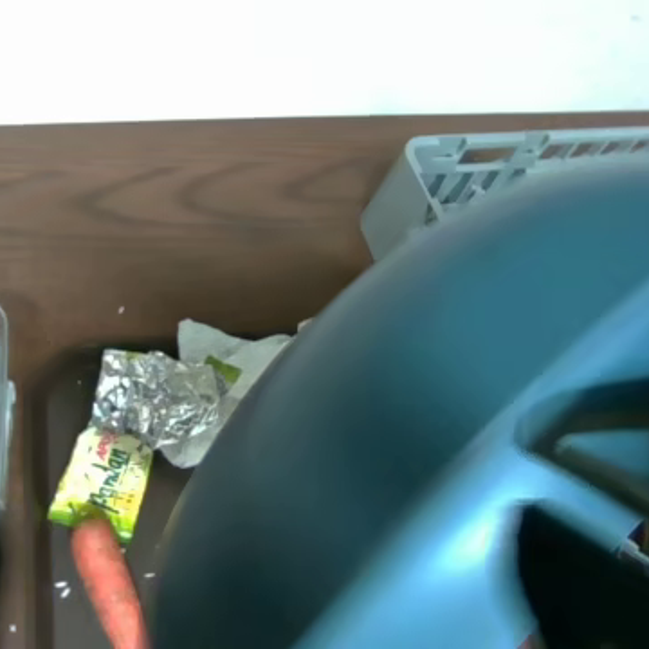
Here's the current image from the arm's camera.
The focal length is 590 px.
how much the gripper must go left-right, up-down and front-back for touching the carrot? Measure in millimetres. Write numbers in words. left: ninety-seven millimetres / down: two hundred sixteen millimetres / forward: one hundred eighty-seven millimetres
